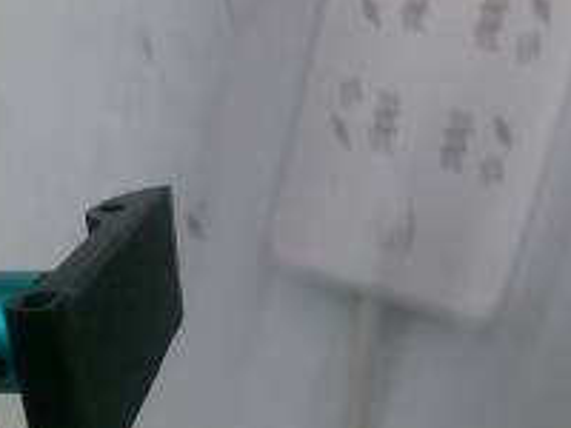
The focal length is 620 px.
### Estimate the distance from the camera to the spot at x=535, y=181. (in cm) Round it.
20 cm

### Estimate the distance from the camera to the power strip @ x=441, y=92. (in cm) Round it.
21 cm

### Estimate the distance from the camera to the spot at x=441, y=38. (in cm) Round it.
21 cm

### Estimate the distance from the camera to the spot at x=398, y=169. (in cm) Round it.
21 cm

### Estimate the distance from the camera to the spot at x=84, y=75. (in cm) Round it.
27 cm

